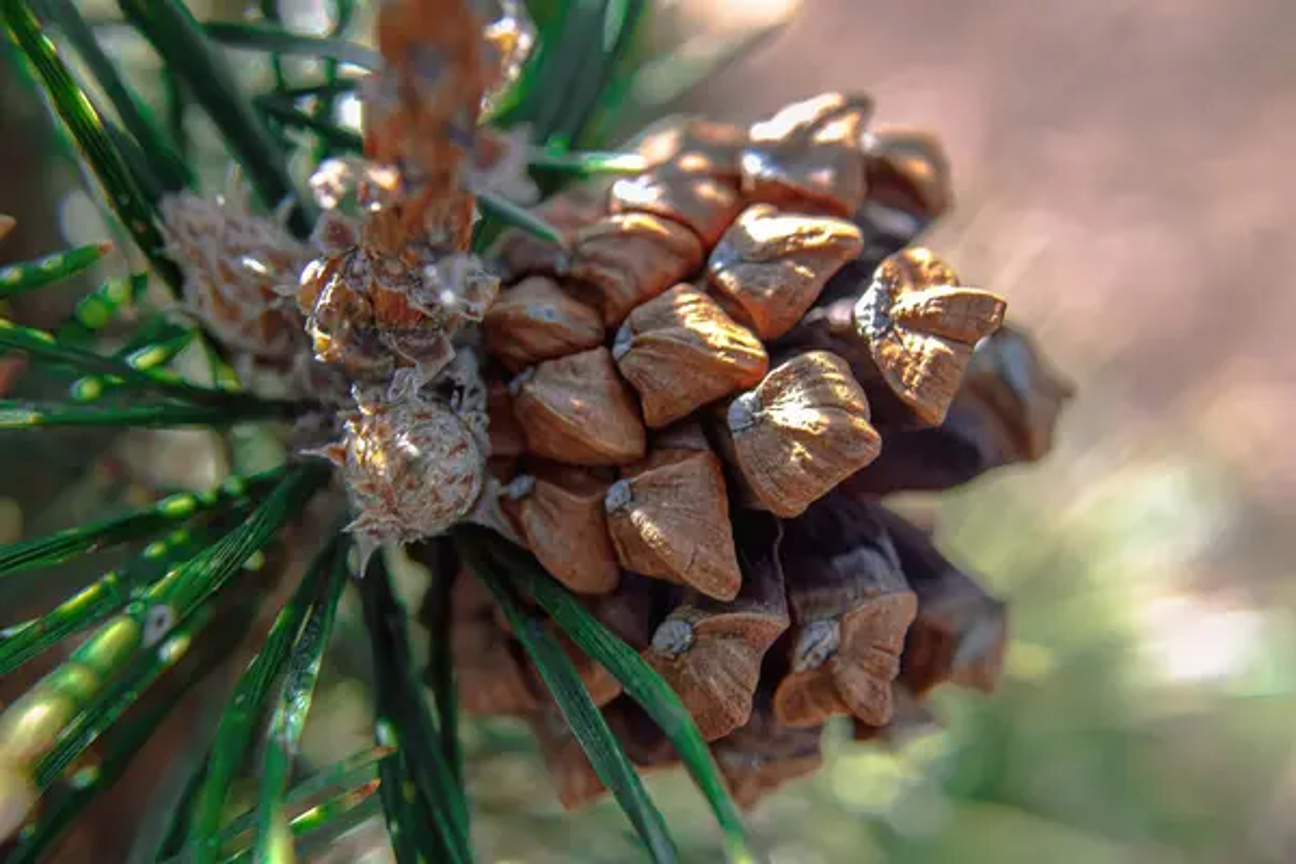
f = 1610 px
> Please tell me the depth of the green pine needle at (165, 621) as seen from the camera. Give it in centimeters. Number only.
8.8
